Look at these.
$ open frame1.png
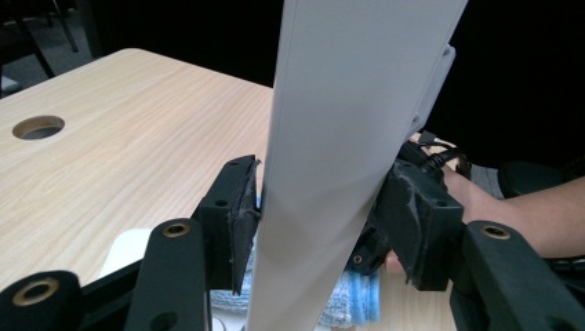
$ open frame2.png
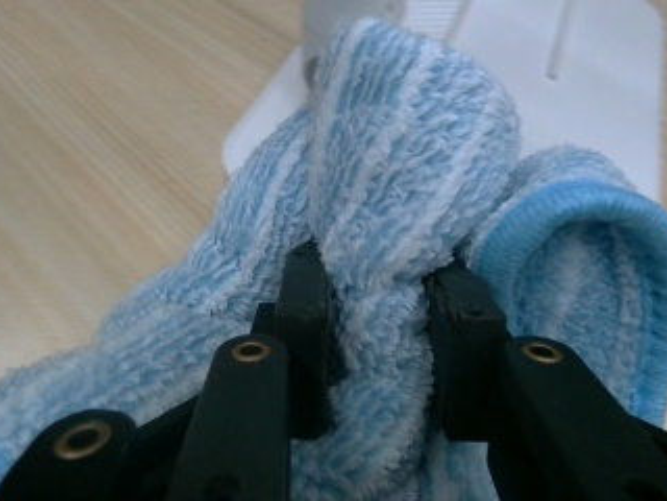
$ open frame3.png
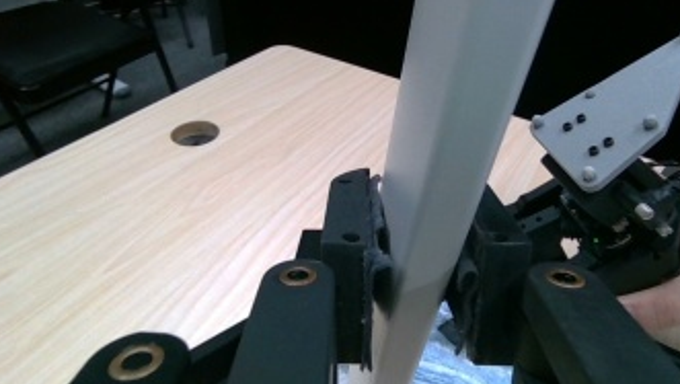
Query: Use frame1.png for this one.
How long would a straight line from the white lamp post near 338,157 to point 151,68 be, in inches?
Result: I get 20.1 inches.
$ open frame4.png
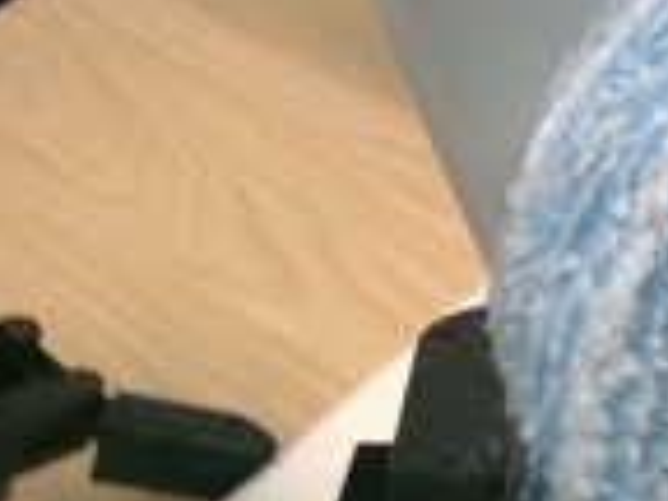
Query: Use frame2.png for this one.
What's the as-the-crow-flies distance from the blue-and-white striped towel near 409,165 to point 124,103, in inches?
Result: That's roughly 4.6 inches.
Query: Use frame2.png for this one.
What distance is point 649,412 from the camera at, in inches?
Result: Maybe 3.6 inches.
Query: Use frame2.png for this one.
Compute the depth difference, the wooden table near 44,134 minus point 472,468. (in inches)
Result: The wooden table near 44,134 is farther by 2.6 inches.
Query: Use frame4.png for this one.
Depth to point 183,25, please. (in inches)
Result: Looks like 18.0 inches.
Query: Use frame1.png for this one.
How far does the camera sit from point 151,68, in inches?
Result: Roughly 19.6 inches.
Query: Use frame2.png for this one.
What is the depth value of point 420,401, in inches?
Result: 3.1 inches, roughly.
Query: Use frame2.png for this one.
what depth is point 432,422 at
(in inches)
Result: About 3.1 inches.
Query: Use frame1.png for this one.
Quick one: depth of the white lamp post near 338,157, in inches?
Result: The depth is 3.2 inches.
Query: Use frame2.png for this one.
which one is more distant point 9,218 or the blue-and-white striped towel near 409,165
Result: Point 9,218, by depth.
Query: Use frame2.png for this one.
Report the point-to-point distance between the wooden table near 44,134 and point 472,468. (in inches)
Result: That's roughly 6.1 inches.
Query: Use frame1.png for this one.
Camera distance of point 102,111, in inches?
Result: Depth: 15.5 inches.
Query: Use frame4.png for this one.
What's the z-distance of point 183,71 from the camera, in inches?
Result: It's roughly 16.9 inches from the lens.
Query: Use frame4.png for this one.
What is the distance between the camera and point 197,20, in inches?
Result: Point 197,20 sits about 18.0 inches away.
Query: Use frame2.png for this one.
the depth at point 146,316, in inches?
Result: Roughly 3.6 inches from the viewpoint.
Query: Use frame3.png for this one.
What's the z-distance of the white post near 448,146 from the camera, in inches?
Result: I'd say 2.5 inches.
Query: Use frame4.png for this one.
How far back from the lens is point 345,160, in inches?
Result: That's 13.7 inches.
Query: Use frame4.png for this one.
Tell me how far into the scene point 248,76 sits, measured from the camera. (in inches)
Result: 16.1 inches, roughly.
